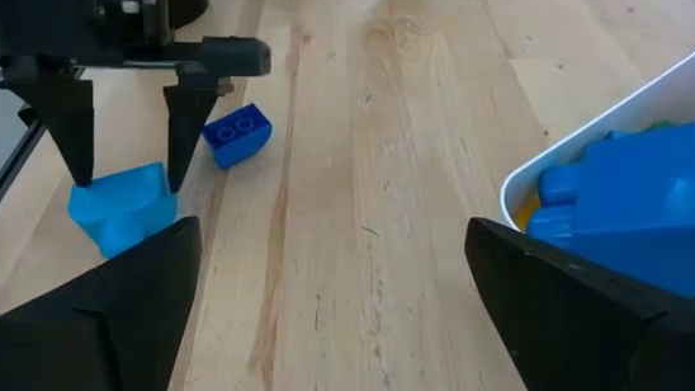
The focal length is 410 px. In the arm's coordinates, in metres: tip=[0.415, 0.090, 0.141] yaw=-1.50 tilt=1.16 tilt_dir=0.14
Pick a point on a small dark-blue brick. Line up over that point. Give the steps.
Small dark-blue brick: pixel (235, 135)
Spot straight below the gripper: below the picture
Error right in the picture ≈ -0.075 m
Error up in the picture ≈ 0.169 m
Picture right, in the arm's axes = (cos(yaw), sin(yaw)) = (cos(-1.50), sin(-1.50)) = (0.071, -0.997)
Picture up, in the arm's axes = (-sin(yaw), cos(yaw)) = (0.997, 0.071)
Move = error right · picture right + error up · picture up = -0.075 · (0.071, -0.997) + 0.169 · (0.997, 0.071) = (0.163, 0.087) m
Goal = tip + move = (0.415, 0.090) + (0.163, 0.087) = (0.578, 0.177) m
Distance to move = √(0.163² + 0.087²) = 0.185 m
Lined up already (within 0.02 m)? 0.185 ≥ 0.02, so no
